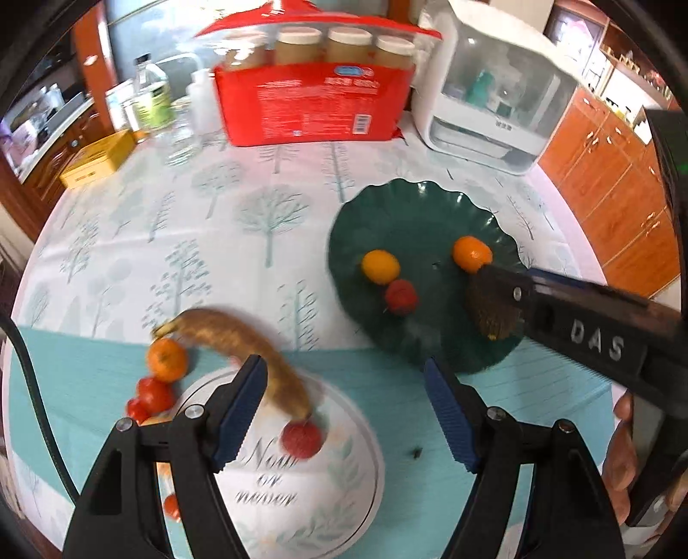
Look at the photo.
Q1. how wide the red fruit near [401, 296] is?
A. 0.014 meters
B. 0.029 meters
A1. B

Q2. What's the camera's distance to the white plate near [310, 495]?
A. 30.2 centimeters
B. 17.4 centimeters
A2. B

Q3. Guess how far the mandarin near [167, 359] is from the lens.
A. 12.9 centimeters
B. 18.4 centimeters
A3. B

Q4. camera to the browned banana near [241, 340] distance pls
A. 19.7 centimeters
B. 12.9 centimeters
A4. A

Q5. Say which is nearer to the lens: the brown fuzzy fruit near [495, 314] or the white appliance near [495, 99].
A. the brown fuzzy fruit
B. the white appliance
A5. A

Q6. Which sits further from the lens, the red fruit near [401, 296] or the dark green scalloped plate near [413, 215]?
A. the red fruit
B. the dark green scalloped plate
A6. B

